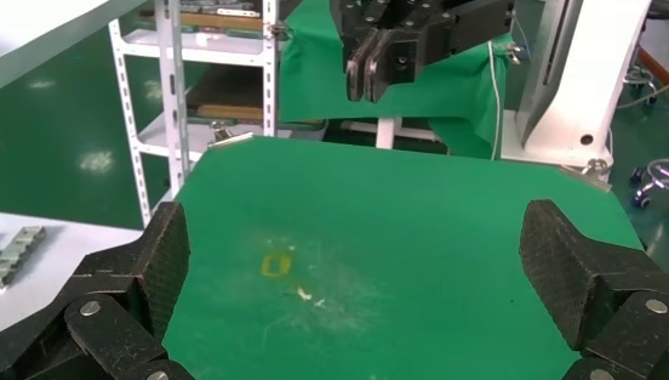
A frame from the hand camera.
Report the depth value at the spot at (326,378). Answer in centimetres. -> Depth: 47.8 centimetres.
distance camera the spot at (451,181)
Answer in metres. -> Roughly 0.767 metres.
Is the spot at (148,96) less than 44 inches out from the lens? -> No.
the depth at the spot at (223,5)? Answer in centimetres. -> Its depth is about 173.9 centimetres.
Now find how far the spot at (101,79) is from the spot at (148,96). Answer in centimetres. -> My estimate is 41.2 centimetres.
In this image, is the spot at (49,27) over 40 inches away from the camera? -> No.
